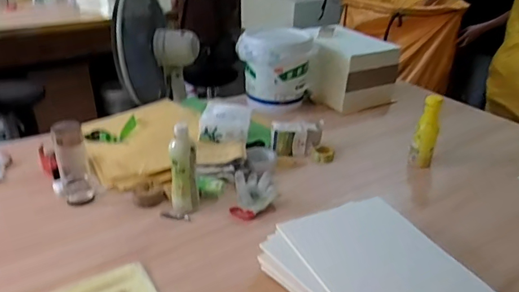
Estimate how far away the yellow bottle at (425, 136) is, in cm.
123.3
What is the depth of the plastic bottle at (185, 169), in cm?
98.6
